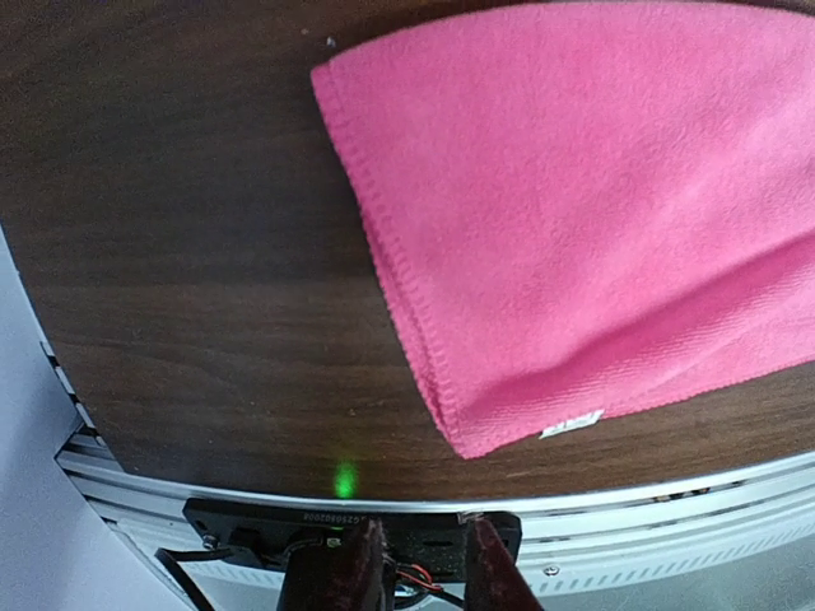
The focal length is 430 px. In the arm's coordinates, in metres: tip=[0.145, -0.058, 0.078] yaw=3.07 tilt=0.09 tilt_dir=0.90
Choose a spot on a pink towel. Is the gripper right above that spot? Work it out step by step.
Pink towel: pixel (583, 177)
Where the gripper would land: (432, 381)
Error right in the picture ≈ 0.044 m
Error up in the picture ≈ 0.072 m
Picture right, in the arm's axes = (cos(yaw), sin(yaw)) = (cos(3.07), sin(3.07)) = (-0.997, 0.072)
Picture up, in the arm's axes = (-sin(yaw), cos(yaw)) = (-0.072, -0.997)
Move = error right × picture right + error up × picture up = 0.044 × (-0.997, 0.072) + 0.072 × (-0.072, -0.997) = (-0.049, -0.069) m
New position = tip + move = (0.145, -0.058) + (-0.049, -0.069) = (0.096, -0.127) m
Distance to move = √((-0.049)² + (-0.069)²) = 0.085 m
Lined up (within 0.02 m)? 0.085 ≥ 0.02, so no
